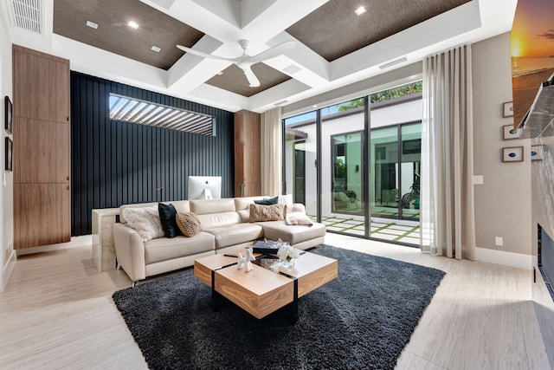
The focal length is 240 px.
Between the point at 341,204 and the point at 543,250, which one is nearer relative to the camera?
the point at 543,250

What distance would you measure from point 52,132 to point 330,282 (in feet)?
13.9

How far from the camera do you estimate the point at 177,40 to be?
365cm

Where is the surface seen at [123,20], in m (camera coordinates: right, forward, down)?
(-2.02, 3.21, -2.17)

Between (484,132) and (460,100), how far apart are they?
520mm

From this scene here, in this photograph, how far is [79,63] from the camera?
3693 mm

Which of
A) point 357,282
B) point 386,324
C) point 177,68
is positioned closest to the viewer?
point 386,324

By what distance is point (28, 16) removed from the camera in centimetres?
280

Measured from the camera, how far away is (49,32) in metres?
3.07

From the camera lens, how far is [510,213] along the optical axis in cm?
304

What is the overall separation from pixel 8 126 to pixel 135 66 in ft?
7.06

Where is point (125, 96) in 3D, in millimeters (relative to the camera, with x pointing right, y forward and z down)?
(-2813, 4508, -1635)

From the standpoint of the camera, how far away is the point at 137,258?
2396 millimetres

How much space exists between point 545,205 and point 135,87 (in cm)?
561

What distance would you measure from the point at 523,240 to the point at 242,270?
3.38 m

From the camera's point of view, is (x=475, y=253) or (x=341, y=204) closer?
(x=475, y=253)

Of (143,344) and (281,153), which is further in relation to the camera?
(281,153)

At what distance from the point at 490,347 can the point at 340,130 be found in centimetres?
407

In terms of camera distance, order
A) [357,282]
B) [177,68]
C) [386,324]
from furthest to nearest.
[177,68]
[357,282]
[386,324]

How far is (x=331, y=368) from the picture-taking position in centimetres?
135

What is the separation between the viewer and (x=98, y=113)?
4.21 meters

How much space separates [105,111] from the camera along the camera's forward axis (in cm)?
427

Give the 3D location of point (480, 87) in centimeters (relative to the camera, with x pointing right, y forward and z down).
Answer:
(268, 320, -129)
